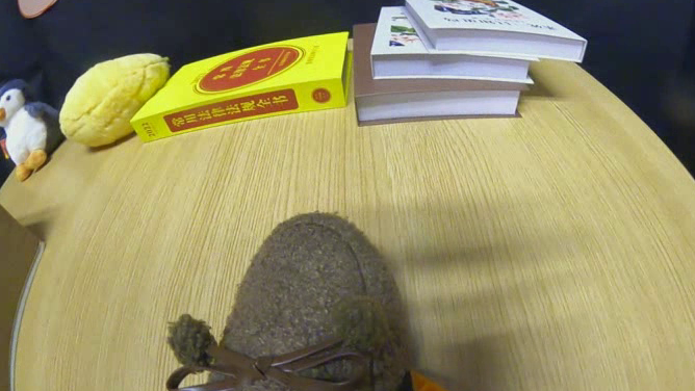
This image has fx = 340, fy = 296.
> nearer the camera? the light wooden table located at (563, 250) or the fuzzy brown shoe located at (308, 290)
the fuzzy brown shoe
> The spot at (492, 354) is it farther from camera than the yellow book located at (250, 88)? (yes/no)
no
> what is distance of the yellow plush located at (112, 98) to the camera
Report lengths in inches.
It's about 13.8 inches away.
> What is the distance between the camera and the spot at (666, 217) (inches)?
Maybe 7.3 inches.
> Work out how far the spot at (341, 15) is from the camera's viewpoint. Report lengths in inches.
20.4 inches.
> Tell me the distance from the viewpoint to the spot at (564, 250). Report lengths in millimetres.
It's roughly 187 millimetres from the lens.
